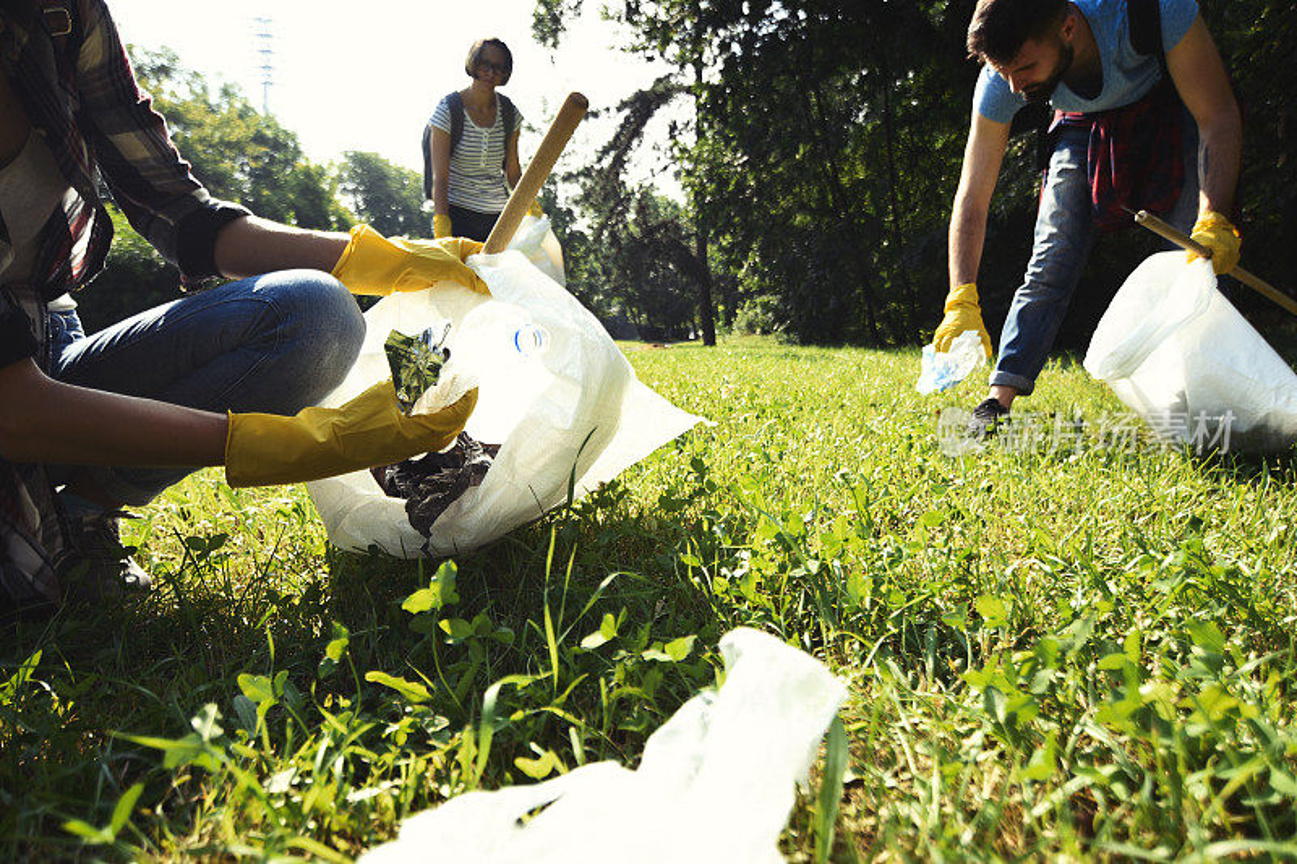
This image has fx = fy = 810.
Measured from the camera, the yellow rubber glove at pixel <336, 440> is 97.2 cm away.
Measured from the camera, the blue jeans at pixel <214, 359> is 107.7 cm away.
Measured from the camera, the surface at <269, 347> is 108.2 cm away.
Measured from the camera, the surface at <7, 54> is 88.5 cm away.
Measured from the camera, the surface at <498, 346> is 123.5 cm away.
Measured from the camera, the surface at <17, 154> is 93.8 cm away.
